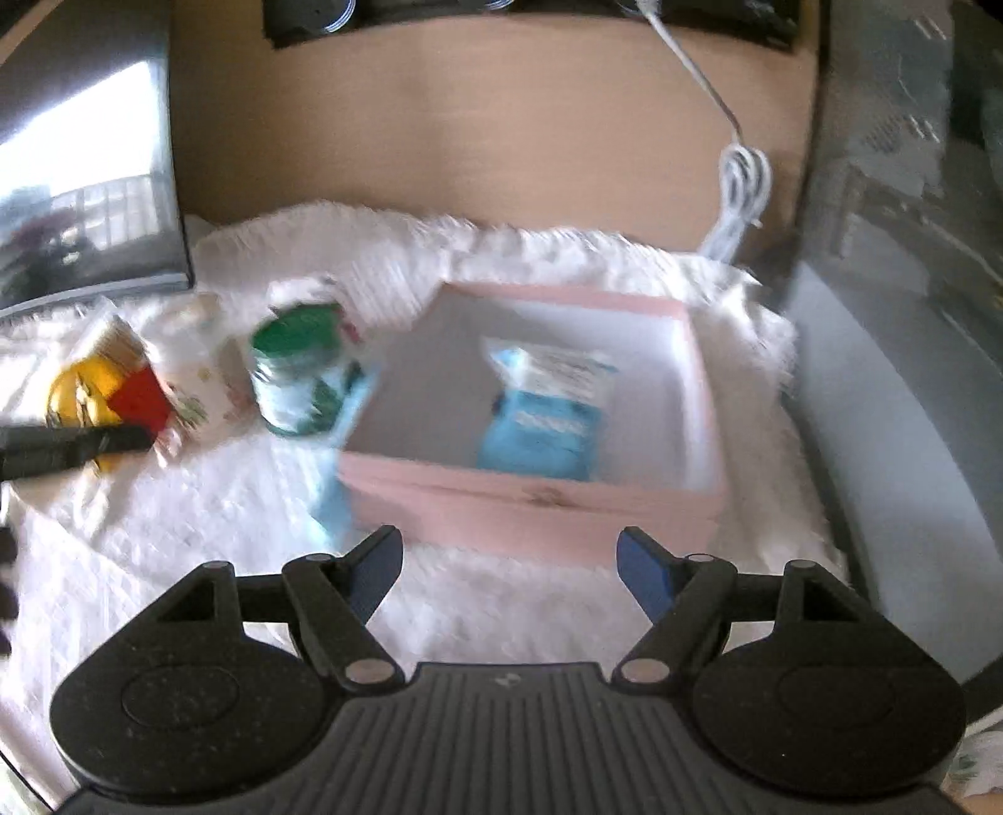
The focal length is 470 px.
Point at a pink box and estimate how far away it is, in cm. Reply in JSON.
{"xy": [409, 474], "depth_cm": 21.8}
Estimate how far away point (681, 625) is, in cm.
6.6
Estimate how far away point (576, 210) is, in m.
0.405
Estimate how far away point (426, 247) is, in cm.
41.0
